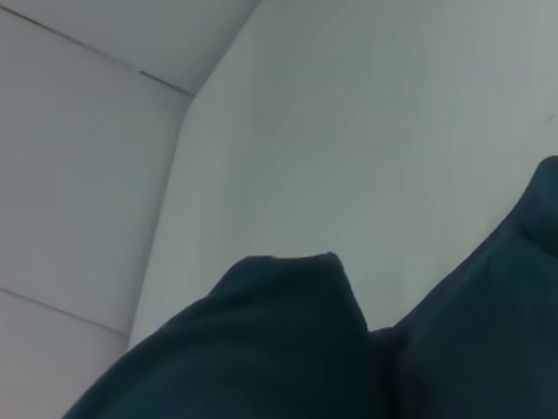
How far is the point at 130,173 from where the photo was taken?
1252 millimetres

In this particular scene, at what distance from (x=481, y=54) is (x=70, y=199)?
2.360 ft

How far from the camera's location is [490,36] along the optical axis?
57.7 cm

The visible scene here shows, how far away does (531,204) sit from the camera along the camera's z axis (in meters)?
0.460

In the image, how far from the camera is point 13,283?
1.108 metres

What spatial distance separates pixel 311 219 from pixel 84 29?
649mm

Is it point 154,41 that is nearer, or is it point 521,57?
point 521,57

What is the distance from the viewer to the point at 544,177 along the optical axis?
463 millimetres

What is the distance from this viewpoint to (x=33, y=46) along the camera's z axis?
126.0 centimetres

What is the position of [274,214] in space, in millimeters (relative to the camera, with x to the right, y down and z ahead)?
(-4, 4, 820)

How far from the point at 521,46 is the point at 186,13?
754 mm

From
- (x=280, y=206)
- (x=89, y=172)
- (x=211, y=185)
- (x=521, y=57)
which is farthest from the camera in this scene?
(x=89, y=172)

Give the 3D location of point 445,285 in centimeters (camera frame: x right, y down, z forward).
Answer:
(8.3, 3.8, 49.1)

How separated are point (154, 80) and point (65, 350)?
1.353ft

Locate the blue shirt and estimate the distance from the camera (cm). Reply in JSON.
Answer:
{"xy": [474, 392], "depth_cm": 42.7}

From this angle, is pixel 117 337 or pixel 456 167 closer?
pixel 456 167

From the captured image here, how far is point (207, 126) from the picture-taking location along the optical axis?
118.7 centimetres

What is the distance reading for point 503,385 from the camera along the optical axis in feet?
1.353
